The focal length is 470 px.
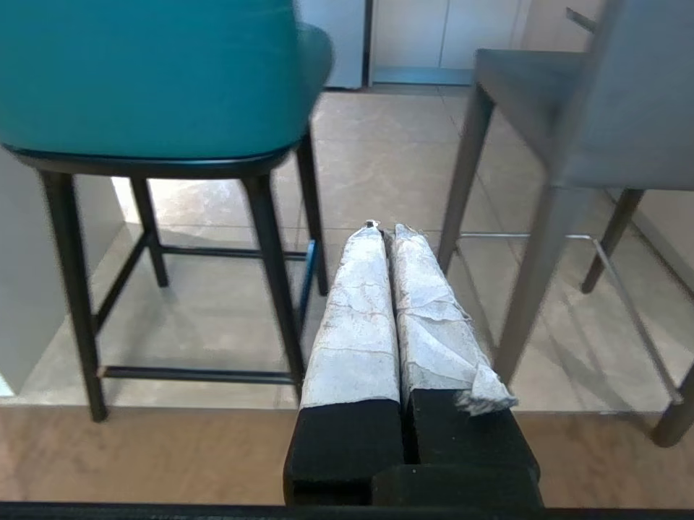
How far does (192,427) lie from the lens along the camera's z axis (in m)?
0.86

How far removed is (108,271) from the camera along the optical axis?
3.873ft

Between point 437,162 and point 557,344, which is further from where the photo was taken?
point 437,162

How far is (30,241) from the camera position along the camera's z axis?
922 mm

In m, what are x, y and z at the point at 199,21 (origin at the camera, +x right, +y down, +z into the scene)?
(-0.128, -0.207, 0.405)

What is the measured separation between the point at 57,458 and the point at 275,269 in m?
0.54

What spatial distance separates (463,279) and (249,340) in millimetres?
563

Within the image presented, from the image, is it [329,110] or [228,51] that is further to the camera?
[329,110]

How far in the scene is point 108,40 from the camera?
0.41 m

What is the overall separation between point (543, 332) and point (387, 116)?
1265mm

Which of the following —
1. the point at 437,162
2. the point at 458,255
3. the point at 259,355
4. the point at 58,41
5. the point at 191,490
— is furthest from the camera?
the point at 437,162

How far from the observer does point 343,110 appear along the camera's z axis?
2050 millimetres

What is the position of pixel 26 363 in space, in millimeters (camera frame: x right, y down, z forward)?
(-634, 206, 911)

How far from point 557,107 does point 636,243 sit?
939 mm

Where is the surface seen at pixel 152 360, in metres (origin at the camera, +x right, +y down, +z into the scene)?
(-0.406, 0.211, 0.970)

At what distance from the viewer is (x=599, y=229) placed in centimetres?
139.6

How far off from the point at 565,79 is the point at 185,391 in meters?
0.86

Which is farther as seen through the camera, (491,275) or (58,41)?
(491,275)

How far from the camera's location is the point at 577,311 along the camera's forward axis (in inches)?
44.20

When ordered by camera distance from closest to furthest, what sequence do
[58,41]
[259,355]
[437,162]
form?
[58,41], [259,355], [437,162]

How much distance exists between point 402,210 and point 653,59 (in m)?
1.01

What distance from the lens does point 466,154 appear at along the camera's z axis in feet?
3.00

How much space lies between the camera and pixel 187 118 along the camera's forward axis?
47.5cm
